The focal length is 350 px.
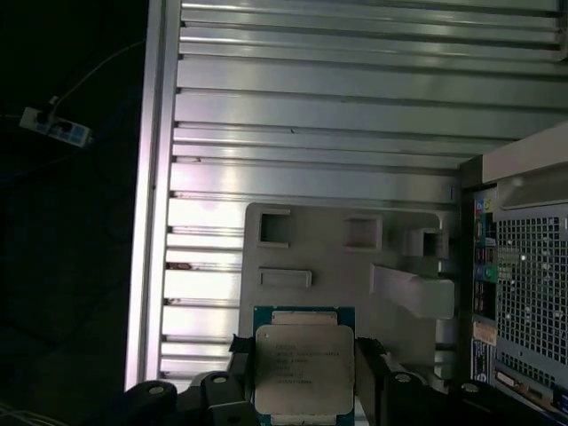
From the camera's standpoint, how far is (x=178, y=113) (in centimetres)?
39.6

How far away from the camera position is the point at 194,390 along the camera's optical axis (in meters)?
0.112

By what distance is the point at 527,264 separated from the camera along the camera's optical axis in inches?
11.83

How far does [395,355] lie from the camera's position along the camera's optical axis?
383mm

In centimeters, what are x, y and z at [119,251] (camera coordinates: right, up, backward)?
(-55.2, -11.3, -118.4)

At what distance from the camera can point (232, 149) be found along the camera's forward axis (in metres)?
0.396

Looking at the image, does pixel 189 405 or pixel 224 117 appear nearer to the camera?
pixel 189 405

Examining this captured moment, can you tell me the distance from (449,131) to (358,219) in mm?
157

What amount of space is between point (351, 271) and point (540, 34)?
1.193 ft

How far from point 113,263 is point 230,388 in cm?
121.4

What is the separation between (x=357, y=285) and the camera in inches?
15.17

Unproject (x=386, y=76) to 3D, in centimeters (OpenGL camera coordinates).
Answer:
(12.0, 16.4, -40.5)

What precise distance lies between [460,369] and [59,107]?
1.386 meters

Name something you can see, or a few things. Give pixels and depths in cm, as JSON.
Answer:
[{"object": "table", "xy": [311, 116], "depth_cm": 40.1}, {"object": "grey plastic tray", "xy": [355, 257], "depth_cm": 38.6}, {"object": "cpu", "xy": [303, 367], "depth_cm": 15.1}]

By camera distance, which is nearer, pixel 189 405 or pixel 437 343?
pixel 189 405

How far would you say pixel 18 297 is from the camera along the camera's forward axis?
117.5 centimetres

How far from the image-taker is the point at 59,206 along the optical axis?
118.9cm

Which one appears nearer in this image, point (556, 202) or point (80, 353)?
point (556, 202)
